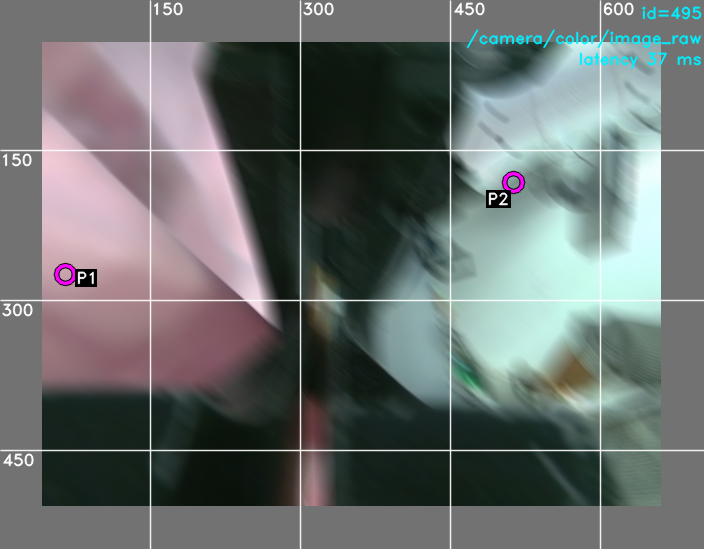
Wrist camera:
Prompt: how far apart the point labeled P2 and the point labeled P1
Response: 40.8 inches

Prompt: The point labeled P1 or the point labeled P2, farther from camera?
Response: the point labeled P2

